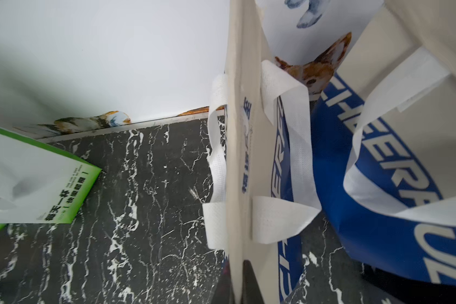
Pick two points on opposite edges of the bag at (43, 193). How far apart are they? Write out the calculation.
Physical size ≈ 13.2 cm
Edge pixels: (43, 143), (43, 222)
Size in pixels = 222 − 143 = 79 px
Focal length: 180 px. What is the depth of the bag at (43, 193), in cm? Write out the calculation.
Depth = focal length × physical size ÷ size in pixels = 180 × 13.2 ÷ 79 = 30.1 cm
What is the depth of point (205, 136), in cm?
38.9
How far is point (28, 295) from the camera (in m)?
0.353
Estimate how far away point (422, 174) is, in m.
0.150
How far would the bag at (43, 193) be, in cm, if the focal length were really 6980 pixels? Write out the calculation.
Depth = focal length × physical size ÷ size in pixels = 6980 × 13.2 ÷ 79 = 1166.3 cm
